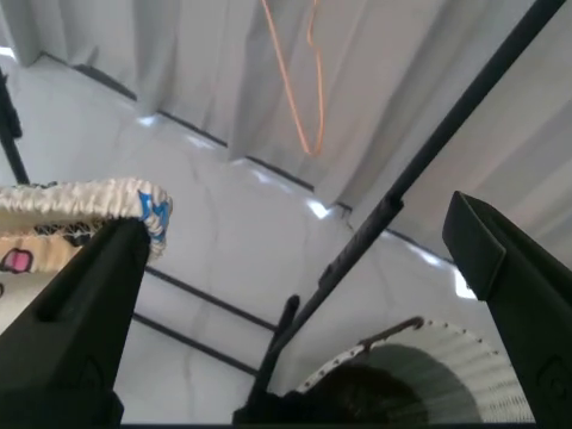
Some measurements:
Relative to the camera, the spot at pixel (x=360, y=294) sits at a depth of 132.8 centimeters.
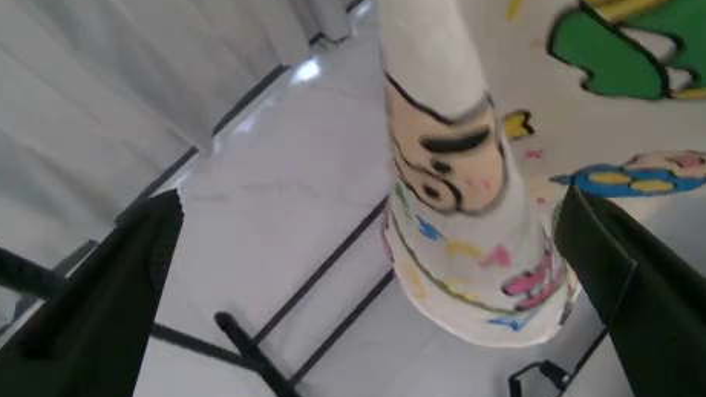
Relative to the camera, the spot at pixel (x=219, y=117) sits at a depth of 152.7 centimeters.
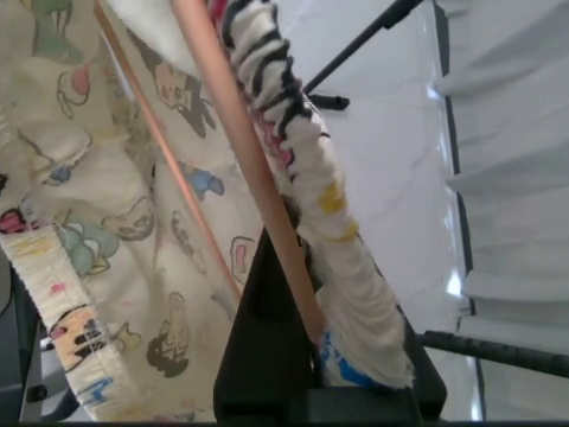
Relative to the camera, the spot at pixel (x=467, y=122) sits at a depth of 151.6 centimeters.
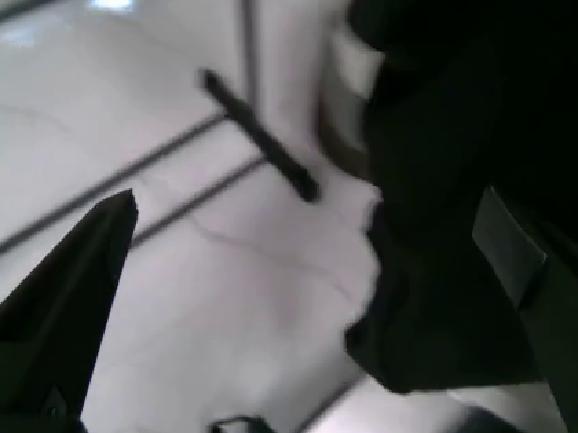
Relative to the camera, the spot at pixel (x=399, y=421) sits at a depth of 47.2 centimeters.
